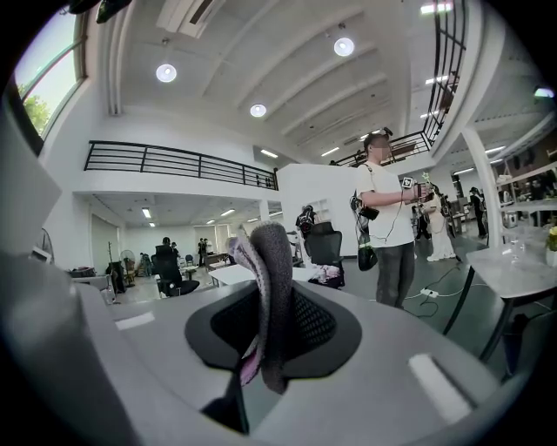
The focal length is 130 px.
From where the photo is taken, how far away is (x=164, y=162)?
270.7cm

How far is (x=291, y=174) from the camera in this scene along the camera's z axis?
493.4 centimetres

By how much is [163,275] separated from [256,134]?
5948 mm

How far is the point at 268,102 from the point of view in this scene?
4.596 metres

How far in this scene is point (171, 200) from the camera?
11.845 ft

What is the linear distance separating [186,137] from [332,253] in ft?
16.023

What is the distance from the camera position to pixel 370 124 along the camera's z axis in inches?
219.41

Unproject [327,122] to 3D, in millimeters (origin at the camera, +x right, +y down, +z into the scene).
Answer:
(2650, -5016, 5820)

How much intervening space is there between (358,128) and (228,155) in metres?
7.241

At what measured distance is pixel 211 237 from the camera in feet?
24.164

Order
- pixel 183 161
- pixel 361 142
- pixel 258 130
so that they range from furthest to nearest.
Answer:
pixel 361 142 > pixel 258 130 > pixel 183 161

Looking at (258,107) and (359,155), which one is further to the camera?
(359,155)

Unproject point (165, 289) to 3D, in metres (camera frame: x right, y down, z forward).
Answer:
(-1.718, 1.114, 1.504)

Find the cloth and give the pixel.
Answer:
(265, 296)

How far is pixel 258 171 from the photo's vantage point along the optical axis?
5129 millimetres

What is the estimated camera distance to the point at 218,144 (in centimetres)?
401.4

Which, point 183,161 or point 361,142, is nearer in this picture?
point 183,161

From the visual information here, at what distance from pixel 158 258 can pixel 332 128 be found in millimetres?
8722
